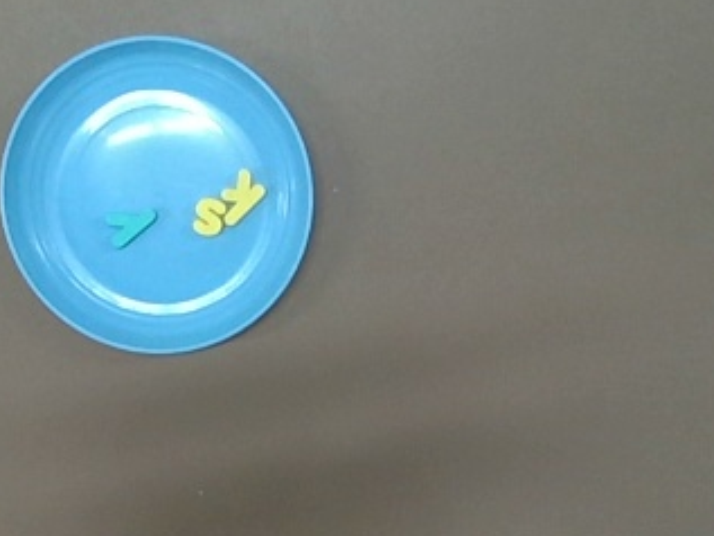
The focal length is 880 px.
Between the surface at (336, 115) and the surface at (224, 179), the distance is 8 centimeters.
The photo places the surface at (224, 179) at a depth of 56 centimeters.
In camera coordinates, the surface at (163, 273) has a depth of 56 centimeters.
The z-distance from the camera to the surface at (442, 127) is 58 centimeters.
